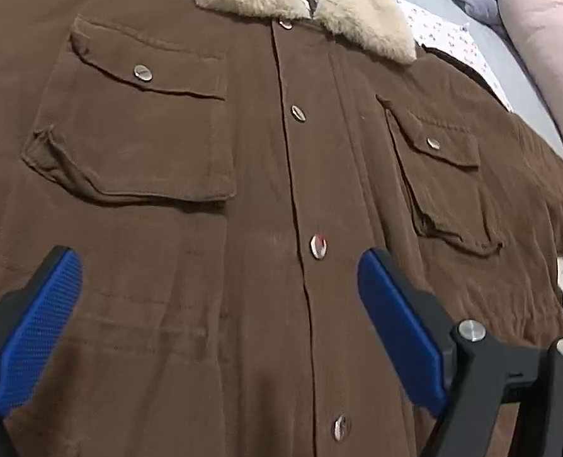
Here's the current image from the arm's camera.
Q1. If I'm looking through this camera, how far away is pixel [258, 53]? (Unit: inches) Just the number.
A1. 11.3

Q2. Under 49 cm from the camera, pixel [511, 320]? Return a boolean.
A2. true

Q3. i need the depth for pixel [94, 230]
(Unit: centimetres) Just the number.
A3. 18.0

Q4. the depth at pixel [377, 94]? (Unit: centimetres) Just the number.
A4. 32.6

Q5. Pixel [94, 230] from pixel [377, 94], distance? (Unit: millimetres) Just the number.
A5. 263

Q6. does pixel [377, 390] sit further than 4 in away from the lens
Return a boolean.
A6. true

